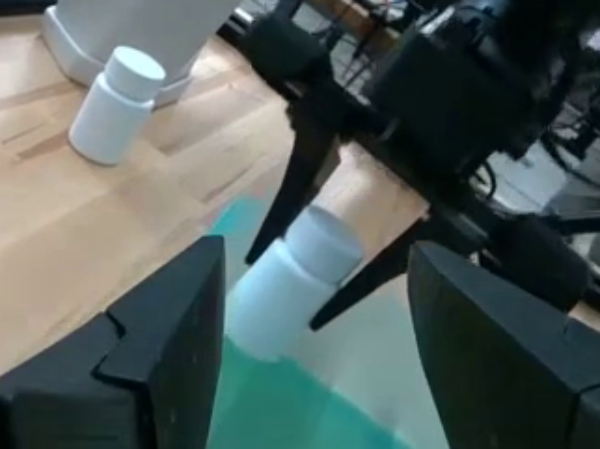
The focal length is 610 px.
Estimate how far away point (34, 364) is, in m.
0.064
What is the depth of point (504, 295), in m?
0.082
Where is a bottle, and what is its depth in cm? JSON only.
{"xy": [120, 99], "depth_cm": 38.4}
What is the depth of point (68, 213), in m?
0.353
